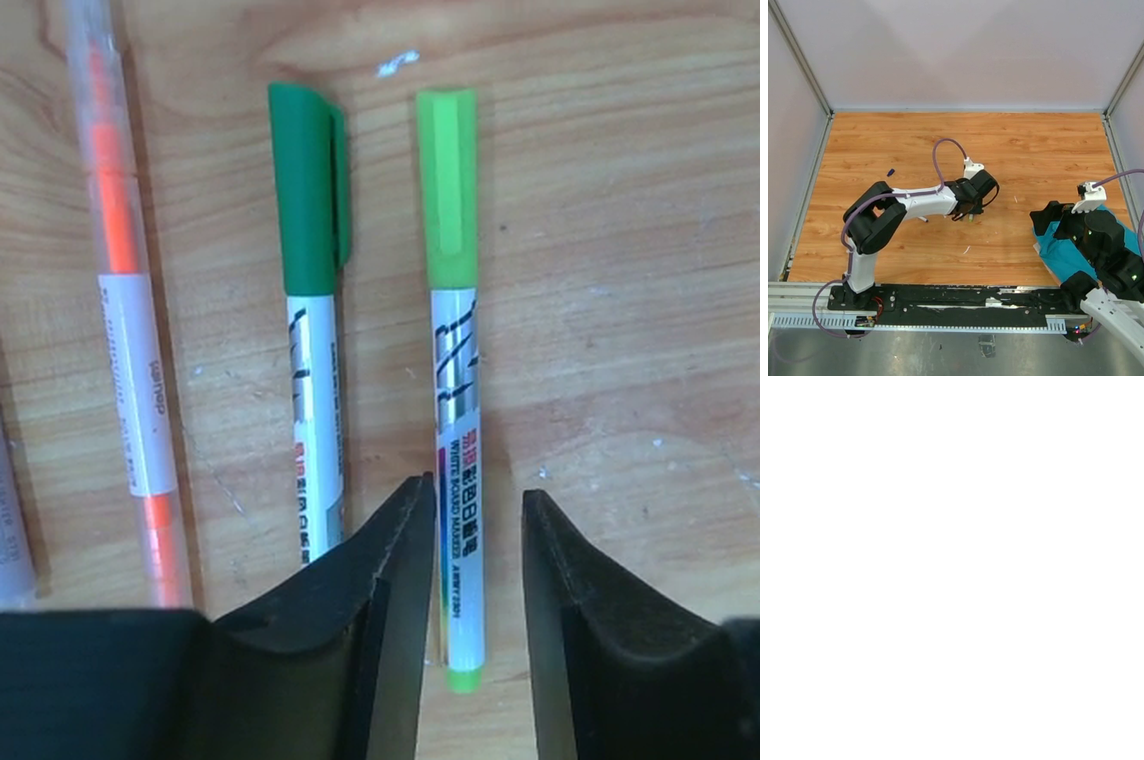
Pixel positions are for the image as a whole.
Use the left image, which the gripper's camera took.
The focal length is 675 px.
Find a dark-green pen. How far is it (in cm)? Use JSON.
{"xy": [310, 324], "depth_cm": 14.4}
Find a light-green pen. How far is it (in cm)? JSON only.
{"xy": [454, 339], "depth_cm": 14.9}
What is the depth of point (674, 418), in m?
0.166
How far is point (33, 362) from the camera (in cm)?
14.9
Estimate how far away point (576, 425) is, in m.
0.164
